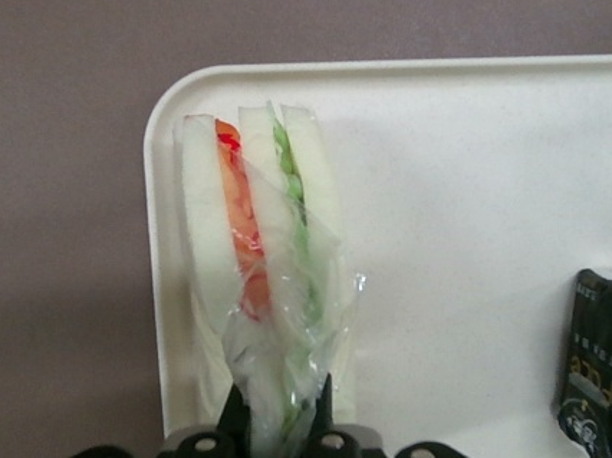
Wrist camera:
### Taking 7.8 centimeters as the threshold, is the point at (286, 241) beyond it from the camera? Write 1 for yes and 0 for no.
1

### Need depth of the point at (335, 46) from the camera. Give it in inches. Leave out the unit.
9.2

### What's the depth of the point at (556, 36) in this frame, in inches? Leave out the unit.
9.0

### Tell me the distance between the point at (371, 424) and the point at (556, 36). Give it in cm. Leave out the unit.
18.7

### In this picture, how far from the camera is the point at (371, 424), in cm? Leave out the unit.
24.7

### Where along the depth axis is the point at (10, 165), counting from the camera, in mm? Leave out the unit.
244

